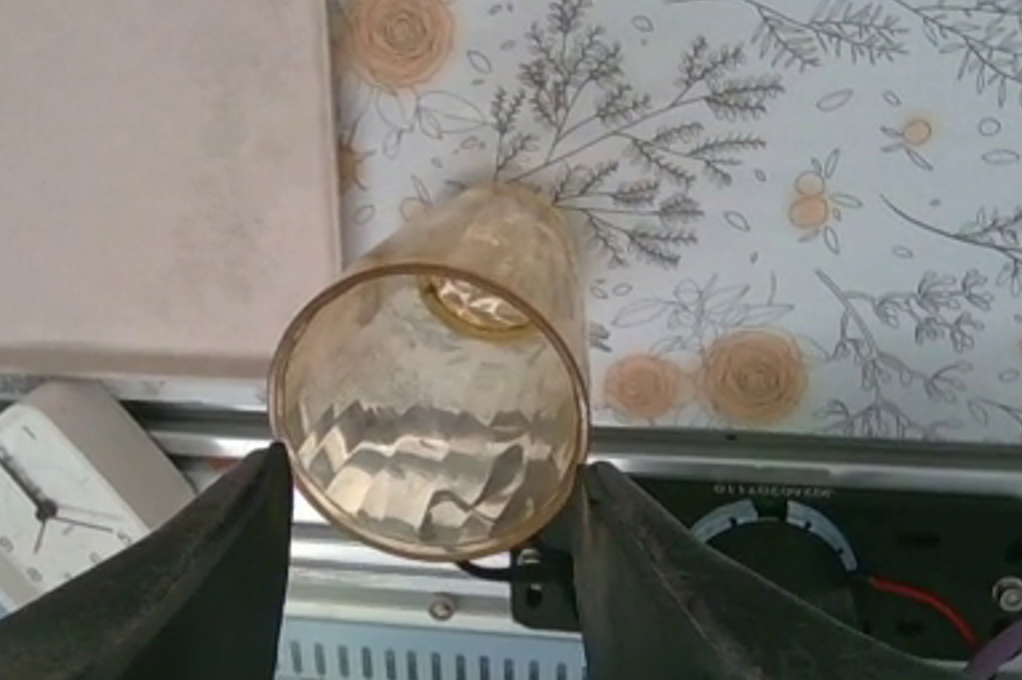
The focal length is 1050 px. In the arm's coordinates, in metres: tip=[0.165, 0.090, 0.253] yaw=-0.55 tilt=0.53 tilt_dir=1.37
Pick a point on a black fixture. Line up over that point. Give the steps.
Black fixture: at (799, 561)
Spot straight below the gripper: (577, 153)
Gap right in the picture ≈ 0.087 m
Gap up in the picture ≈ -0.134 m
Picture right, in the arm's axes = (cos(yaw), sin(yaw)) = (cos(-0.55), sin(-0.55)) = (0.853, -0.523)
Picture up, in the arm's axes = (-sin(yaw), cos(yaw)) = (0.523, 0.853)
Move = gap right × picture right + gap up × picture up = 0.087 × (0.853, -0.523) + (-0.134) × (0.523, 0.853) = (0.004, -0.160) m
Target = tip + move = (0.165, 0.090) + (0.004, -0.160) = (0.169, -0.070) m
Length of the move = √(0.004² + (-0.160)²) = 0.160 m
Lined up before moving (within 0.02 m)? 0.160 ≥ 0.02, so no
